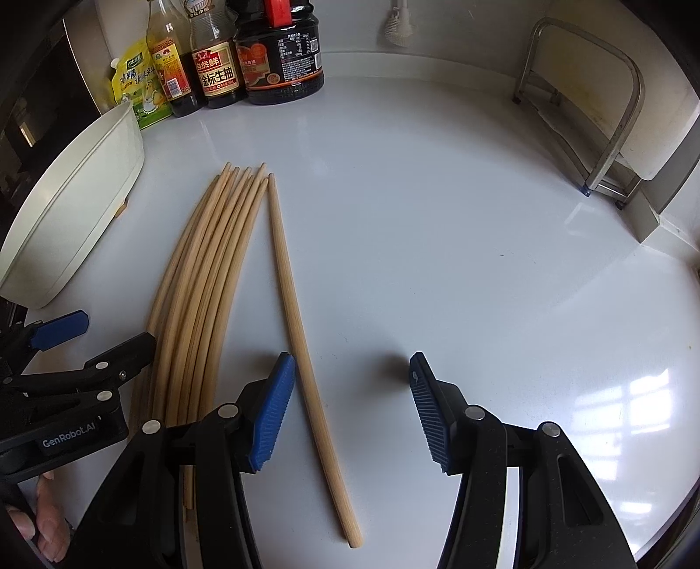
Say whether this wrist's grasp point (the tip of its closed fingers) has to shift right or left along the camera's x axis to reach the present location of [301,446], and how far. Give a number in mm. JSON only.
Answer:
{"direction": "left", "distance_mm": 25}

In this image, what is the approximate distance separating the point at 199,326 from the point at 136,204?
0.580 feet

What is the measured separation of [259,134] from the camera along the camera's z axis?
22.0 centimetres

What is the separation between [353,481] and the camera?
4.08 inches

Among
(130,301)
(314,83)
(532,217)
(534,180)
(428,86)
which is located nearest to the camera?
(130,301)

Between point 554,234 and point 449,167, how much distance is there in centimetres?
10.0

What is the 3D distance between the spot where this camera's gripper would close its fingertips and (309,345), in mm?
26

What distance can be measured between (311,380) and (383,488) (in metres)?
0.064

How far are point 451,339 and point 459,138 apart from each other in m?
0.198

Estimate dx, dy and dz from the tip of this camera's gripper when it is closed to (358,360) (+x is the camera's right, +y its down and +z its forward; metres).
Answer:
(0.002, -0.006, -0.001)

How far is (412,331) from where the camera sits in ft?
0.440

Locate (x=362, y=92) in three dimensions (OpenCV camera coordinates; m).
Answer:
(0.013, -0.249, 0.258)

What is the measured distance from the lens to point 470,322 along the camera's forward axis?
5.31 inches

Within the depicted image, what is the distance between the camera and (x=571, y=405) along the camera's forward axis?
0.110 metres

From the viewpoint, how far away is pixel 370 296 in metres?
0.143

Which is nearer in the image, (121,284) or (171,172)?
(121,284)

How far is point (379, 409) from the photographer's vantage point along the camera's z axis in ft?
0.388

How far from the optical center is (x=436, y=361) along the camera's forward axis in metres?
0.127

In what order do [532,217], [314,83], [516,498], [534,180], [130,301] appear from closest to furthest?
[516,498] < [130,301] < [532,217] < [534,180] < [314,83]

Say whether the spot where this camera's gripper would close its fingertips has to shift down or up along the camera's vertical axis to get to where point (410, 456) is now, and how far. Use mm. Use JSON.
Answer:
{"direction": "down", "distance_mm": 37}

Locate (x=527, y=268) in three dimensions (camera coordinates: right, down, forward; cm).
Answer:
(11.5, -1.9, 14.9)

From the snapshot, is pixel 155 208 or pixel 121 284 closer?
pixel 121 284

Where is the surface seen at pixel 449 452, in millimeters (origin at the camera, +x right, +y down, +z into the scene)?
(29, 46, 67)

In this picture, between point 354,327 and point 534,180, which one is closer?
point 354,327

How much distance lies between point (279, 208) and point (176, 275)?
0.268 ft

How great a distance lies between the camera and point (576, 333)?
0.421 ft

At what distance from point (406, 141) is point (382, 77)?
19.4 centimetres
